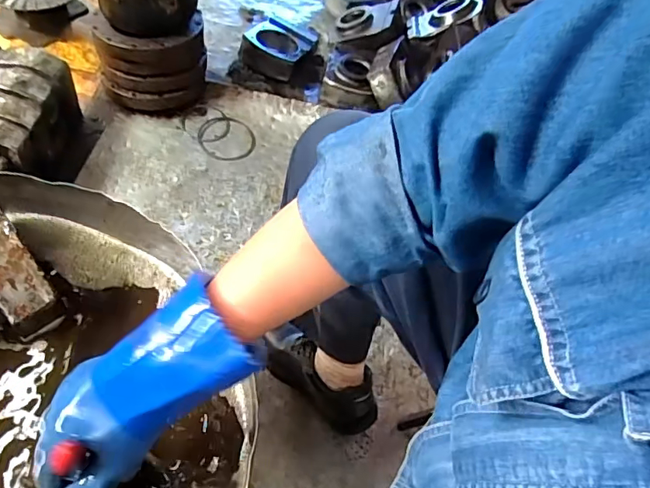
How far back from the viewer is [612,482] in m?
0.23

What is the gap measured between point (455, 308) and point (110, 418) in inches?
13.43

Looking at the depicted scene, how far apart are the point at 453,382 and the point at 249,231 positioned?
735mm

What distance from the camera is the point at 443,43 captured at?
4.830 ft

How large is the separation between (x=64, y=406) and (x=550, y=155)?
352mm

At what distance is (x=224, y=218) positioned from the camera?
3.590ft

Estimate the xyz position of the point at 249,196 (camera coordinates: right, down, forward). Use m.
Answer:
(-0.182, -0.103, 1.150)

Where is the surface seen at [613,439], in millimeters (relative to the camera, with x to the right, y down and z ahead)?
(131, 93, 247)

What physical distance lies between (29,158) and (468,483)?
0.97 m

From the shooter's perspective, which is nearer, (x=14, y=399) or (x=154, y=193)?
(x=14, y=399)

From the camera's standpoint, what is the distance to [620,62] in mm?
239

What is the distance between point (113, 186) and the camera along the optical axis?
41.14 inches

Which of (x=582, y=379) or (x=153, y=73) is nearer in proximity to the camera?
(x=582, y=379)

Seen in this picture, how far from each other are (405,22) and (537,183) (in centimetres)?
141.0

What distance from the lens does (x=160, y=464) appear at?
18.45 inches

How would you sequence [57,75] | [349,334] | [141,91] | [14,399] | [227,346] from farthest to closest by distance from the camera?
[141,91], [57,75], [349,334], [14,399], [227,346]

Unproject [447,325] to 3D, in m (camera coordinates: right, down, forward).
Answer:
(0.118, 0.085, 0.517)

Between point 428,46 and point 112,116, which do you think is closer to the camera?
point 112,116

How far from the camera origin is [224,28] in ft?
5.03

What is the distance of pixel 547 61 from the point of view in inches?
10.24

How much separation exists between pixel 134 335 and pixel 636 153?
1.002ft

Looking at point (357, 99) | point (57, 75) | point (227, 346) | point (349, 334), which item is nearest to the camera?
point (227, 346)

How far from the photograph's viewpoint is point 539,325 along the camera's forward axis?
26.9cm
